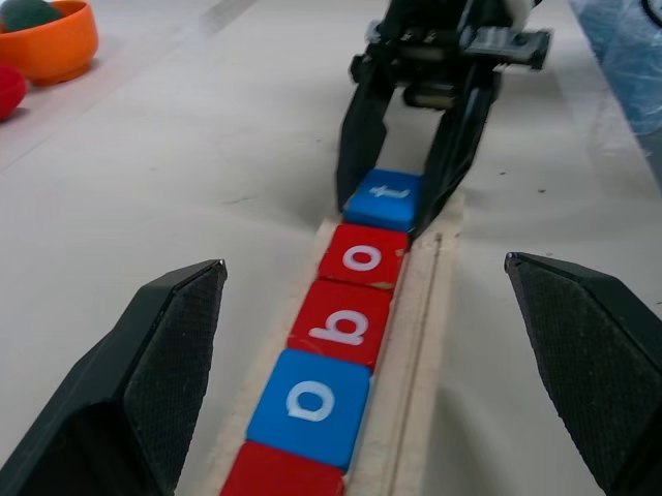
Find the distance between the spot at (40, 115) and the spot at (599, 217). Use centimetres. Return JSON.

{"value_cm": 40.7}

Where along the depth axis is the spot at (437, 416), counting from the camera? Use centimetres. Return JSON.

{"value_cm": 12.0}

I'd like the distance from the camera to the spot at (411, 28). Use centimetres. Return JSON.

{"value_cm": 16.7}

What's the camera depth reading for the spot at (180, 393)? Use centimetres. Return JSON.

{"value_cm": 7.3}

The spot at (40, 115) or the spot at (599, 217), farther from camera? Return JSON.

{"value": "spot at (40, 115)"}

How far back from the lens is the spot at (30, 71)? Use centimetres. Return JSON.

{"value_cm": 36.5}

